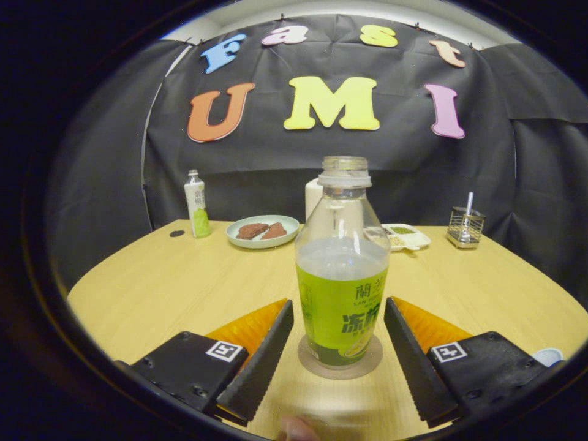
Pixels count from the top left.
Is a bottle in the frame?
yes
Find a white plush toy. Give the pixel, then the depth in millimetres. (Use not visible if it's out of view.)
not visible
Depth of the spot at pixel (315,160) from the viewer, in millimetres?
636 millimetres
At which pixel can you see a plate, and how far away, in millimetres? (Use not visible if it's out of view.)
(263,231), 550 millimetres
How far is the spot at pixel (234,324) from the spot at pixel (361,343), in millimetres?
103 millimetres
